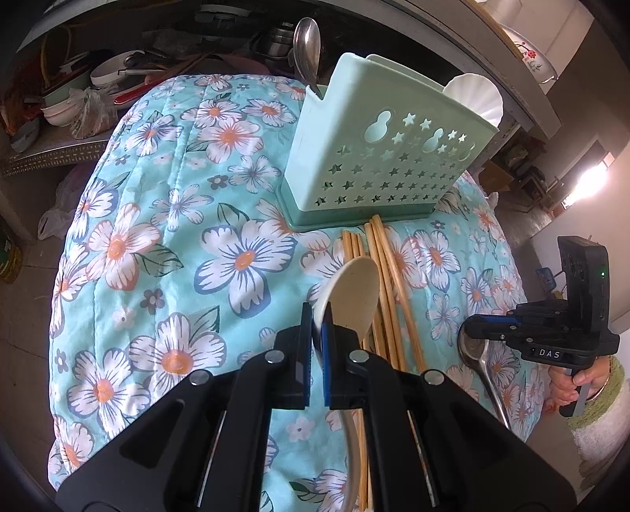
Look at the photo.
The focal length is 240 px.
Depth check: is point column 301, row 106 in front of point column 375, row 234 from the camera's point of view?
a. No
b. Yes

a

Out of point column 223, row 308 and point column 403, row 345, which is closer in?
a. point column 403, row 345
b. point column 223, row 308

b

Tell which is farther away: point column 407, row 320 or point column 251, row 56.
a. point column 251, row 56
b. point column 407, row 320

a

the depth at point column 131, row 146?
a. 0.180 meters
b. 0.039 meters
c. 0.084 meters
d. 0.018 meters

a

Determine the distance from point column 403, row 345 to point column 223, row 308.
a. 0.076 meters
b. 0.143 meters

b

